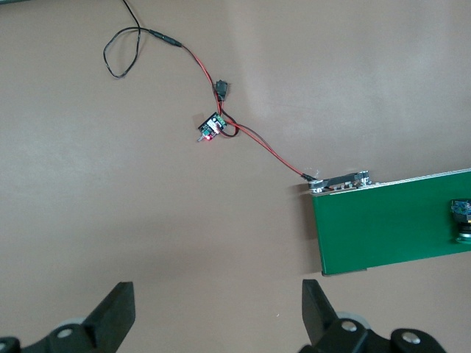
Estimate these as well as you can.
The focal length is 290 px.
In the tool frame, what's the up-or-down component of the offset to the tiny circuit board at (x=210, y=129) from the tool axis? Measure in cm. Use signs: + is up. 12.7
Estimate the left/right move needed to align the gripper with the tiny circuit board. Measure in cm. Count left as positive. 4.5
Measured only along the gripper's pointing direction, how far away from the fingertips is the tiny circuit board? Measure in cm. 41.1
